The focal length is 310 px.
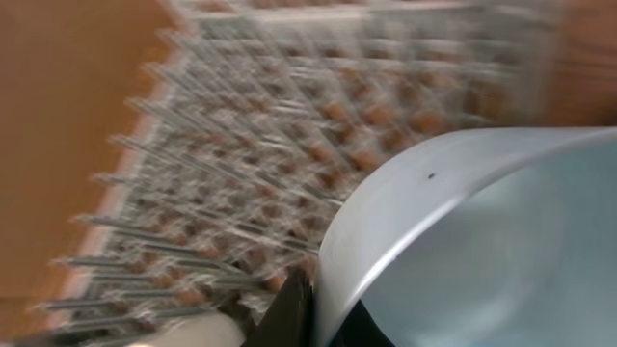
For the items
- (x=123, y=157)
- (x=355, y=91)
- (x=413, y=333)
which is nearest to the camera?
(x=413, y=333)

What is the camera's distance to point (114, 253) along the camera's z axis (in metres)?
0.432

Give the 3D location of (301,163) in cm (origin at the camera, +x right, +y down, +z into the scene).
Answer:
(-1.1, -1.2, 36.6)

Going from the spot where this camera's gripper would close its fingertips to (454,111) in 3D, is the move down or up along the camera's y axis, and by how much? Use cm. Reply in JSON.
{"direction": "up", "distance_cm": 9.7}

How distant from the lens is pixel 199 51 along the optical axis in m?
0.496

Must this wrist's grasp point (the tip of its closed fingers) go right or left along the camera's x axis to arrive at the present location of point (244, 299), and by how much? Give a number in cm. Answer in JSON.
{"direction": "left", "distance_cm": 7.2}

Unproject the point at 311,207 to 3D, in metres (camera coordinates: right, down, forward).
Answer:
(0.001, 0.037, 0.343)

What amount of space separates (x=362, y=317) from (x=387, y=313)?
78mm

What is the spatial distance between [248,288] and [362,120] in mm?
226

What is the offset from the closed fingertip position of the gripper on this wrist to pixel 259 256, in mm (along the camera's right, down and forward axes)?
(-56, 58, 253)

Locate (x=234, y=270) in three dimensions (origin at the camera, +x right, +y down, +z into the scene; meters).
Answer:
(-0.087, 0.110, 0.356)

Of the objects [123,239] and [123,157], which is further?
[123,157]

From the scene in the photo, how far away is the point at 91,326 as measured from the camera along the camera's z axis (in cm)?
37.8

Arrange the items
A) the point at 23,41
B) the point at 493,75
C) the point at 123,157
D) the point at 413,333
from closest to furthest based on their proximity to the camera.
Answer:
the point at 413,333 → the point at 493,75 → the point at 23,41 → the point at 123,157

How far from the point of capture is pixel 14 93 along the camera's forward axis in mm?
422

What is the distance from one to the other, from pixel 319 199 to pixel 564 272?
0.241 m

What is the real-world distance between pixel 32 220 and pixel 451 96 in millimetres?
603

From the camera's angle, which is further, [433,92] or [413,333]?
[433,92]

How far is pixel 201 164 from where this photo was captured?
1.399 feet

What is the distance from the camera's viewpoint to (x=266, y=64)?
435 mm

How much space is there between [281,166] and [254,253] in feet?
0.342

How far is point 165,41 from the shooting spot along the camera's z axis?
59.5cm

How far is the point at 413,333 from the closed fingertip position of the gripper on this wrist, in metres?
0.066

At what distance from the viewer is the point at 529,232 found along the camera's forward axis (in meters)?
0.123

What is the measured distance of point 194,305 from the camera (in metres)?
0.366

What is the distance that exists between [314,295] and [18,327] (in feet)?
2.104

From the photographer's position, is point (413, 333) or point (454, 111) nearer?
point (413, 333)
